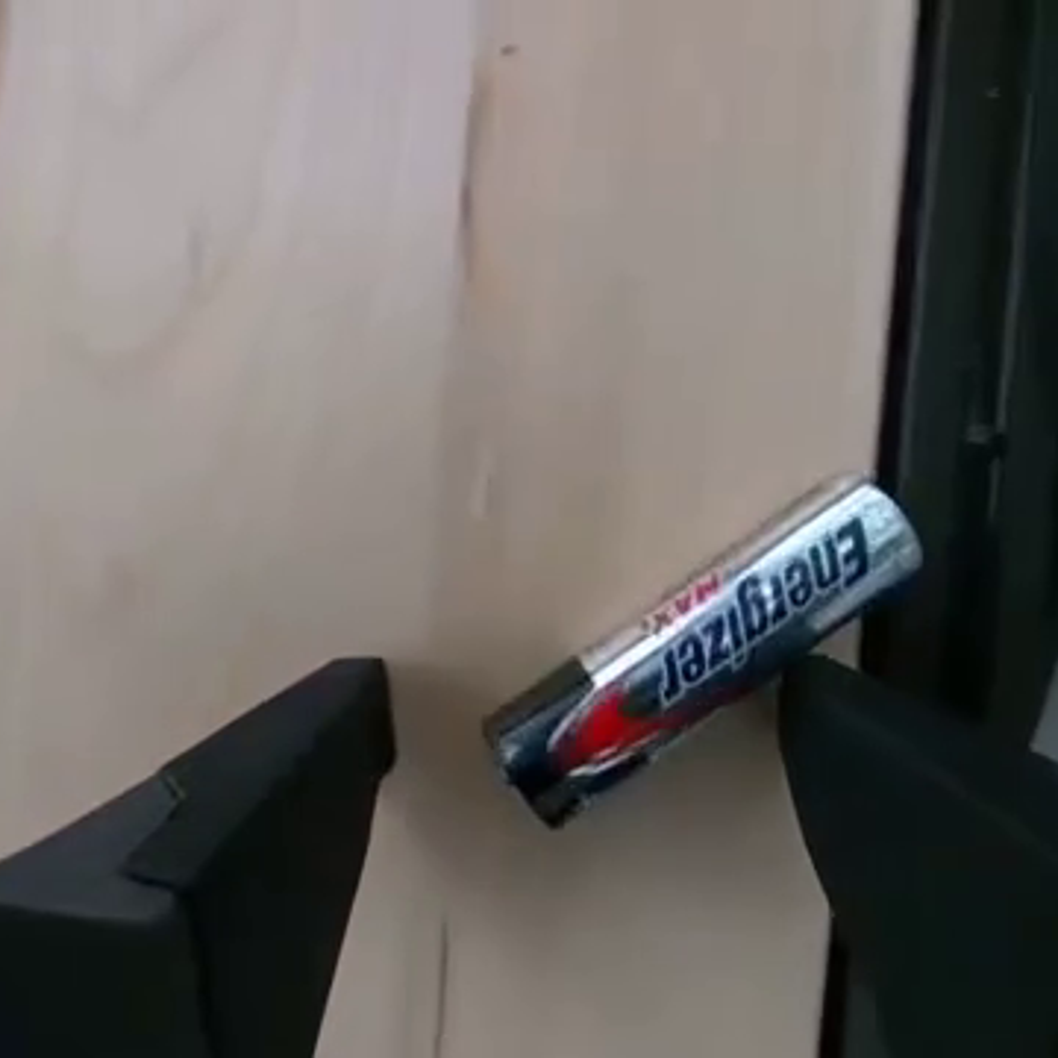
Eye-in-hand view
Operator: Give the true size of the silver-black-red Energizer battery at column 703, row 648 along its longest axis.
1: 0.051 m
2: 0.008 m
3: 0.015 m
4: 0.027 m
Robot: 1
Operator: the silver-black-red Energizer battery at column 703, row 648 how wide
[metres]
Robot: 0.013 m.
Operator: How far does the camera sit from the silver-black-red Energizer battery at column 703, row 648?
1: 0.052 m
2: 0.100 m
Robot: 2
